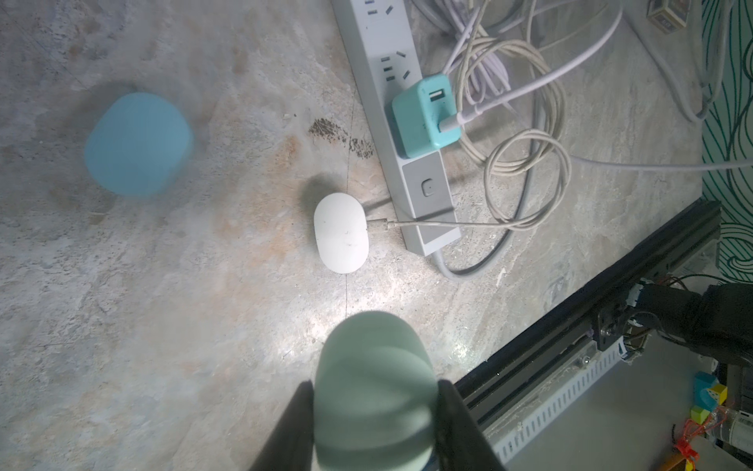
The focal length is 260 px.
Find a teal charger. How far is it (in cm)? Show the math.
Position in the image: (424, 103)
Endpoints: (396, 124), (456, 107)
Size in the image = √((456 - 396)² + (124 - 107)²) = 62 px
Real size ≈ 4.1 cm
Depth = focal length · real size / size in the image = 260 · 4.1 / 62 = 17.2 cm
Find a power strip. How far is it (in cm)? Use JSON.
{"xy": [372, 22], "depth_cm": 19.2}
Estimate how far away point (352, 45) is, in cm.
20.4
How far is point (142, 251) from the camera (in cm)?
18.2
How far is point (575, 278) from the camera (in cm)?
36.5
